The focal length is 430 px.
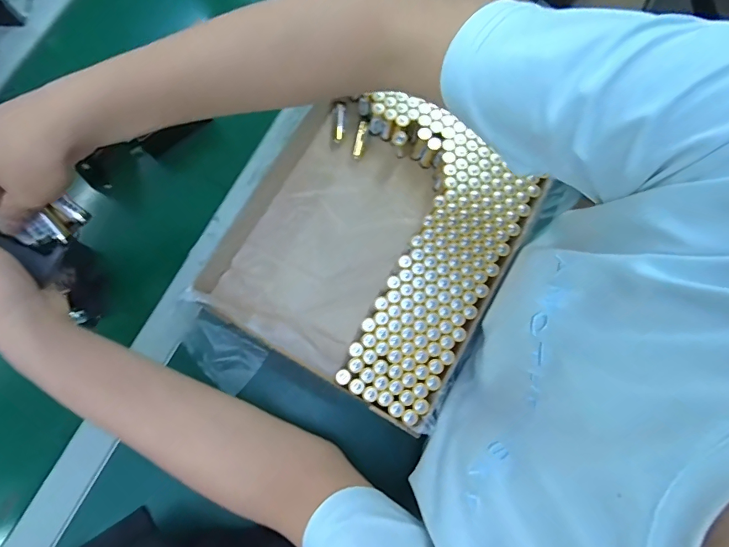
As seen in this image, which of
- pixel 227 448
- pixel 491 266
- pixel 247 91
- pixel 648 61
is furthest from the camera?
pixel 491 266

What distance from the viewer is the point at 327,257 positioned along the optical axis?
46.5 centimetres

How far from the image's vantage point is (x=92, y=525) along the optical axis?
1.337 ft

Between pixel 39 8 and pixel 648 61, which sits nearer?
pixel 648 61

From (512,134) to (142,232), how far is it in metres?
0.440

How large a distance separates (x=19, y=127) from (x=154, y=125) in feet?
0.272

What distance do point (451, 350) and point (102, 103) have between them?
345 millimetres

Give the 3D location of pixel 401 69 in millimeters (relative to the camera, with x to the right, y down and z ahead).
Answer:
(25, -143, 302)

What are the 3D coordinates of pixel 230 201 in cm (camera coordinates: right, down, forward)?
(-15.1, -8.0, 46.9)

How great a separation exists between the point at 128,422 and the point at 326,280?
0.742 ft

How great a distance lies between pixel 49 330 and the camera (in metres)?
0.310

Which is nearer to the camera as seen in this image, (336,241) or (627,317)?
(627,317)

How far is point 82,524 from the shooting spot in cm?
40.9

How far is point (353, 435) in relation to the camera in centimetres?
43.9

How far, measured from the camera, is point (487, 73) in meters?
0.258

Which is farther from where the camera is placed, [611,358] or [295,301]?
[295,301]

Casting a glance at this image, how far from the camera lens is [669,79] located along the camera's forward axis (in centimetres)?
20.9

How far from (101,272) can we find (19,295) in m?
0.171

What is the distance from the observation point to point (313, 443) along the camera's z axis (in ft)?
1.270

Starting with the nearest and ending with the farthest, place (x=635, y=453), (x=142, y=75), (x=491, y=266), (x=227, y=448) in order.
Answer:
(x=635, y=453) → (x=142, y=75) → (x=227, y=448) → (x=491, y=266)

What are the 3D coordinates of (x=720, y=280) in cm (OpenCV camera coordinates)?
(15.1, 0.3, 19.1)

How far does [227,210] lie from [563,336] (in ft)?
1.170

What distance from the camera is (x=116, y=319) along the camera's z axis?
47.4cm
